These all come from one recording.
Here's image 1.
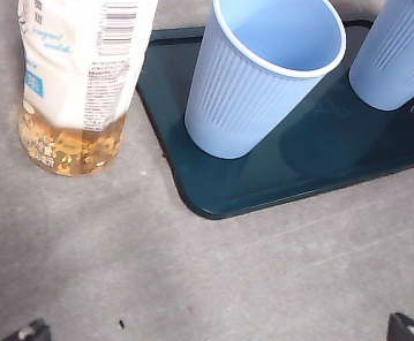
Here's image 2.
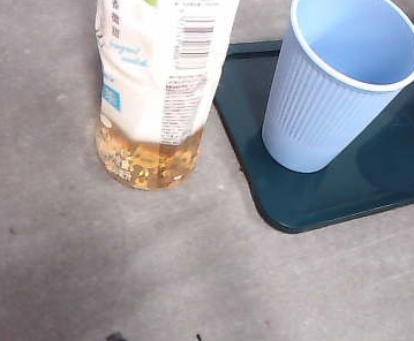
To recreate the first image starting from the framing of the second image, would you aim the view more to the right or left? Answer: right
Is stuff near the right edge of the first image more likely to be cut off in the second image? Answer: yes
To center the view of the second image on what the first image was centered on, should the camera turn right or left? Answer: right
